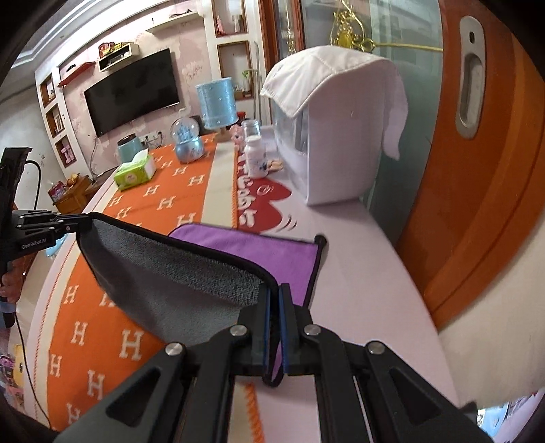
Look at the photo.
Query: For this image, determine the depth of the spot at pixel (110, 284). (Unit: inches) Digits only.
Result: 7.6
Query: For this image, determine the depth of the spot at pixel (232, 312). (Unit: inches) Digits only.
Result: 5.4
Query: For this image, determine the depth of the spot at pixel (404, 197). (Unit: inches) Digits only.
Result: 12.9
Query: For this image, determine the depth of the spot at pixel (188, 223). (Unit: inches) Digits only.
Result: 15.7
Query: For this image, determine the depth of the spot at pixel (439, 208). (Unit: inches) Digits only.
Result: 8.6
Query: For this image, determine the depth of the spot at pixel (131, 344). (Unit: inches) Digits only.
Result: 8.9
